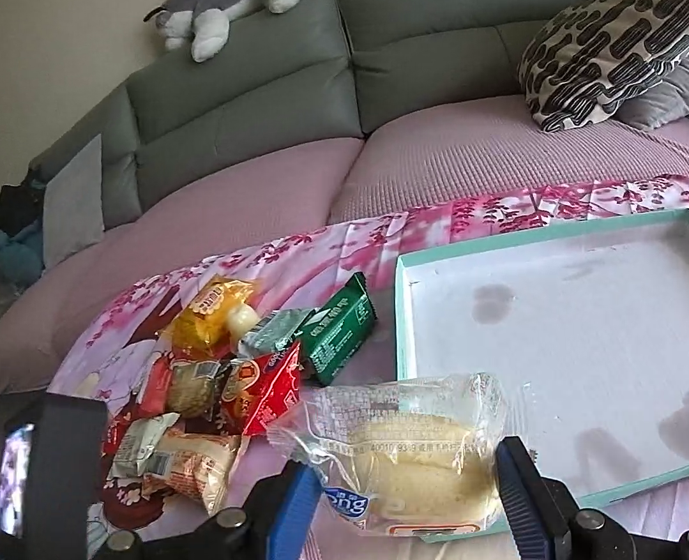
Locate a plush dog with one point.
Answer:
(234, 4)

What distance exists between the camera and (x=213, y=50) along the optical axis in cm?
100.0

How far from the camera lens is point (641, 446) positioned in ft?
0.518

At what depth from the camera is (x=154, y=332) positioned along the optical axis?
43.9 cm

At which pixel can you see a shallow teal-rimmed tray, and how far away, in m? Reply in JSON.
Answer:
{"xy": [609, 338], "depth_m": 0.225}

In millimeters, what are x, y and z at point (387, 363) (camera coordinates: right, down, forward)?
(32, 61, 285)

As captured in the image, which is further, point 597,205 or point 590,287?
point 597,205

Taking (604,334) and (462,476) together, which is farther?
(604,334)

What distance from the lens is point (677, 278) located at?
239mm

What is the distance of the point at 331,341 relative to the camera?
0.281 meters

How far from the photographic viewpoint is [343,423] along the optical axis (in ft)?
0.370

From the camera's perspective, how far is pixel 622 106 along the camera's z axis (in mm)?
485

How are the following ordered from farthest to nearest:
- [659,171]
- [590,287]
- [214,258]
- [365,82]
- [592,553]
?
[365,82], [214,258], [659,171], [590,287], [592,553]

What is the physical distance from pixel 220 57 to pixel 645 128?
44.05 inches

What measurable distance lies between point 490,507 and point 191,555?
87 millimetres

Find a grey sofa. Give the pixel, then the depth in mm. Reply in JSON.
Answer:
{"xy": [412, 36], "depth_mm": 929}

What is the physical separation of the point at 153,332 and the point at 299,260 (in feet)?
0.656

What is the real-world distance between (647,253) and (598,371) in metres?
0.152

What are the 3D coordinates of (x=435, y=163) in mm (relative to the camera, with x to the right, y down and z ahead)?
(132, -179, 566)

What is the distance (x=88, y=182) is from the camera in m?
1.190
